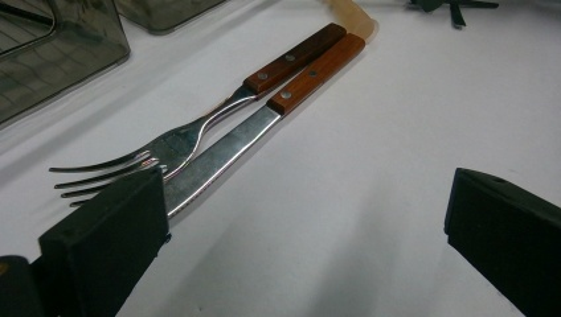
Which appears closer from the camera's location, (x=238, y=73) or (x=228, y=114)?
(x=228, y=114)

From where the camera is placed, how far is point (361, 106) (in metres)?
0.18

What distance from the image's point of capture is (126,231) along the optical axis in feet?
0.22

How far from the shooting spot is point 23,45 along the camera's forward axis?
0.435 feet

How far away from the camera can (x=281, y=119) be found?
16.2 centimetres

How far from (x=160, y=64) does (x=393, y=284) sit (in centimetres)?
17.8

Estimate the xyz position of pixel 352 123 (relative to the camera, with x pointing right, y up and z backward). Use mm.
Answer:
(43, 20, -168)

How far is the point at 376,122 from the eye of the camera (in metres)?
0.17

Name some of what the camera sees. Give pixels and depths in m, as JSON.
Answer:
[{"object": "wooden-handled fork", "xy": [179, 141], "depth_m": 0.144}]

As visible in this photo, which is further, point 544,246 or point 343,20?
point 343,20

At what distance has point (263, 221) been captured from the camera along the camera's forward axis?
4.96 inches

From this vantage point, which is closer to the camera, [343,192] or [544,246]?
[544,246]

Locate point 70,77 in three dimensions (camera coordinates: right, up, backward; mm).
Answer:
(-115, 45, -157)

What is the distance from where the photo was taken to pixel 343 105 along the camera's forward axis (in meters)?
0.18

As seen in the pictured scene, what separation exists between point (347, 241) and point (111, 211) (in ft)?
0.31

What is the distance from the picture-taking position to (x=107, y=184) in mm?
126

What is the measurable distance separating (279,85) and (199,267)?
4.48 inches
